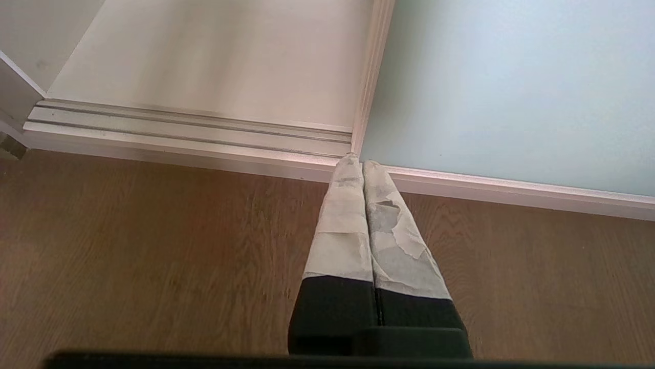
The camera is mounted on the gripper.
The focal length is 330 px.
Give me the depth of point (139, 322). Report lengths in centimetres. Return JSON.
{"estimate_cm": 62.4}

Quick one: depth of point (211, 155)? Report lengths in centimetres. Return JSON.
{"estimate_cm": 73.2}

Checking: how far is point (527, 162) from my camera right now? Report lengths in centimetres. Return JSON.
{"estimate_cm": 63.3}

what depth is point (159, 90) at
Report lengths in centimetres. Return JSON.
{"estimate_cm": 77.0}

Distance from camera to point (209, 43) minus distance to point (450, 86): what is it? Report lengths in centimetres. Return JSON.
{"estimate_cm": 36.2}

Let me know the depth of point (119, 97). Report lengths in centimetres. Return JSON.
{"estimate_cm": 75.9}

